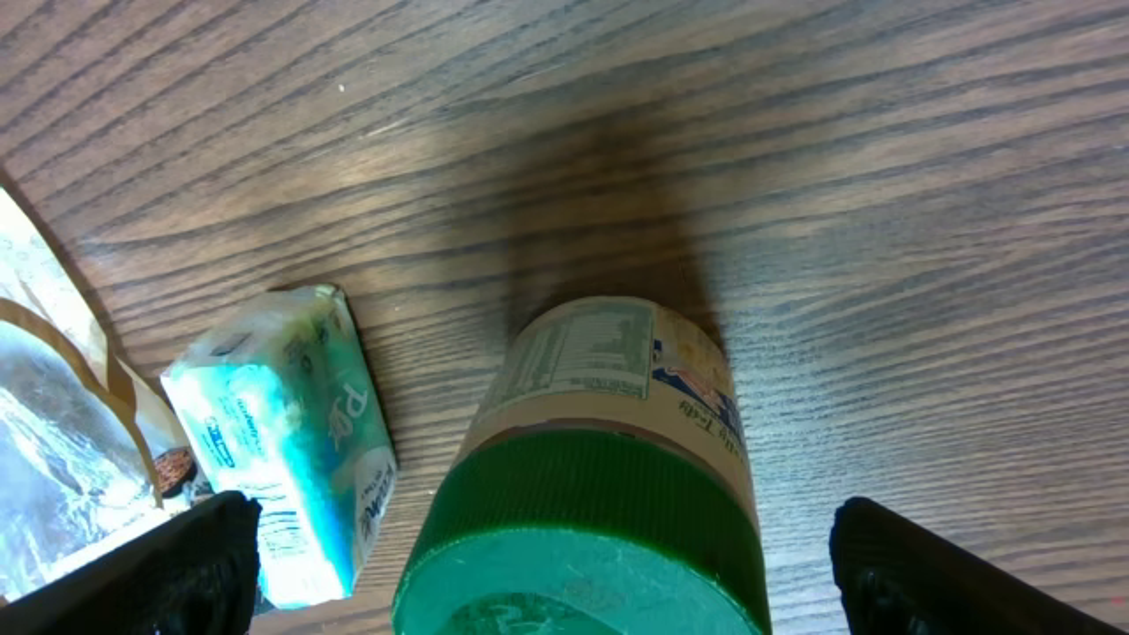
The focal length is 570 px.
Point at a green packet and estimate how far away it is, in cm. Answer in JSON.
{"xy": [269, 381], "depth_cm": 13.0}
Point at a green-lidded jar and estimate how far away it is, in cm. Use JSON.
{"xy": [590, 537], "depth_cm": 7.9}
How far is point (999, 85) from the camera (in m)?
0.120
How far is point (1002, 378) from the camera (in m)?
0.148
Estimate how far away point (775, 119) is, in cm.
13.0
